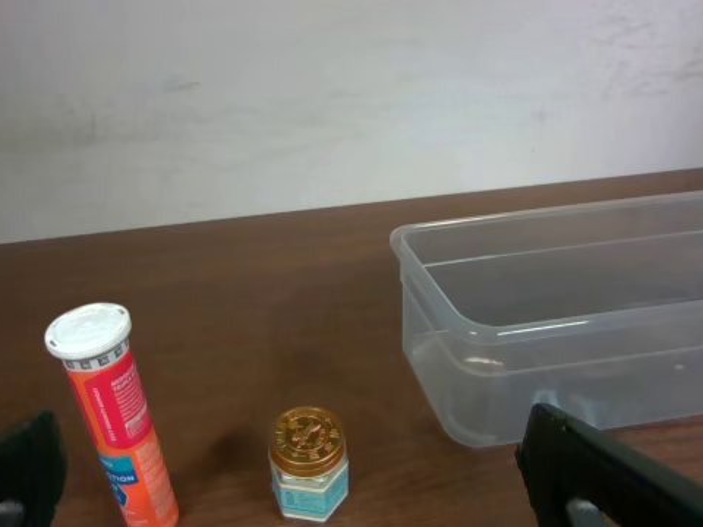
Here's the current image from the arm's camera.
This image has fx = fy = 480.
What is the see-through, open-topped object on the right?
It is an empty clear plastic container.
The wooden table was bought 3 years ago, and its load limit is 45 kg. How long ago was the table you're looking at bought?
3 years ago.
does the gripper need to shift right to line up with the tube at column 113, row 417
no
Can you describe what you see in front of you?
I see a dark brown wooden surface against a pale, slightly marked wall. An orange and red tube with a white cap stands on the left, a small jar with a gold lid and light blue label is near the middle, and an empty clear plastic container sits on the right. My black gripper fingers show at the lower edges.
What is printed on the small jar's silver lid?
The lid is gold, not silver.
